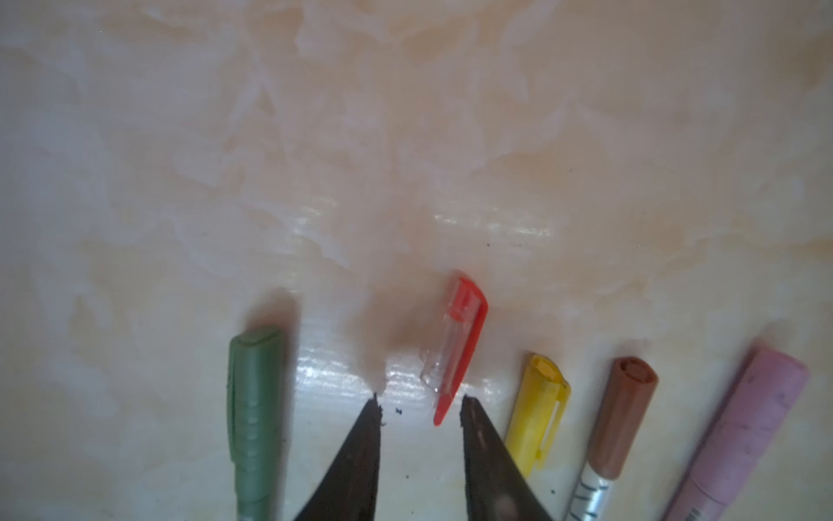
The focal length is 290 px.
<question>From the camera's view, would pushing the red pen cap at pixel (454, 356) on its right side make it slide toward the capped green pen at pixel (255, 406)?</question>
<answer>yes</answer>
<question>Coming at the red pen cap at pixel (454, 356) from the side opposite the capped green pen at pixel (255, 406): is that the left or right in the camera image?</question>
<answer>right</answer>
